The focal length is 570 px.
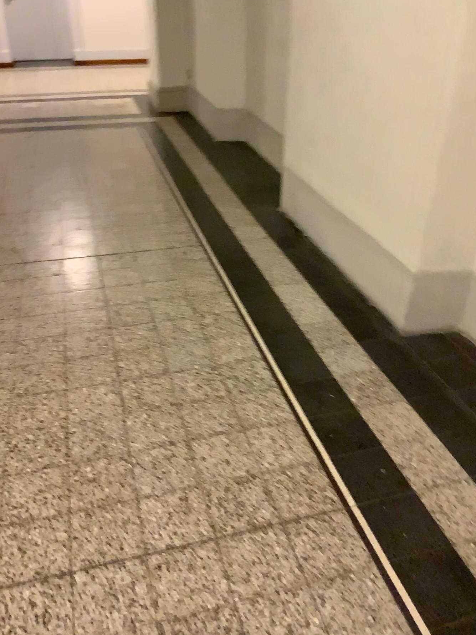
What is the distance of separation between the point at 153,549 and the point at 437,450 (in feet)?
3.28

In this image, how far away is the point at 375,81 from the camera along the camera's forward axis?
2576mm

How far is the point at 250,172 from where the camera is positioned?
456 centimetres

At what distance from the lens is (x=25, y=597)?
1478mm

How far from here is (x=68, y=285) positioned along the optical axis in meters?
2.92

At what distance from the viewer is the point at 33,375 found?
2.27 m

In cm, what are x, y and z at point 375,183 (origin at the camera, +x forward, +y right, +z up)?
(270, 66, 64)

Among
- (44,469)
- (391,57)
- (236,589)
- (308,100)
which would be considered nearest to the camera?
(236,589)

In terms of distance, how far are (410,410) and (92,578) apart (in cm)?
125

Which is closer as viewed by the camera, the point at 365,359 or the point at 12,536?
the point at 12,536

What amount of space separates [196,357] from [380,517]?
3.31 ft

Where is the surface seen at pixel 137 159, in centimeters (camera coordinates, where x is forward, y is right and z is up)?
(478, -85, 134)

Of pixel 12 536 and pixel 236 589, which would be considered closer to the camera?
pixel 236 589

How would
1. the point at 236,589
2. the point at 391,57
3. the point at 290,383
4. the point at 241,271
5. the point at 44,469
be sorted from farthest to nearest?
the point at 241,271, the point at 391,57, the point at 290,383, the point at 44,469, the point at 236,589

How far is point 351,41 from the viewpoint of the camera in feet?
8.99

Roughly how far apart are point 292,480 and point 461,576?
541mm

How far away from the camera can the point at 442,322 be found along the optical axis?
2.53 metres

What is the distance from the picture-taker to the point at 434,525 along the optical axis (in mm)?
1699

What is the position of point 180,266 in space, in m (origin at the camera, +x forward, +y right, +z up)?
(3.13, -0.32, 0.28)

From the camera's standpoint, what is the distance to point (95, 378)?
2256 millimetres

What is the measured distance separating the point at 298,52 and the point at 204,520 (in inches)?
109

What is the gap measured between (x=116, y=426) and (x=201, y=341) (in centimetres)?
62

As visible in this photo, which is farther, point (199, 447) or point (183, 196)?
point (183, 196)
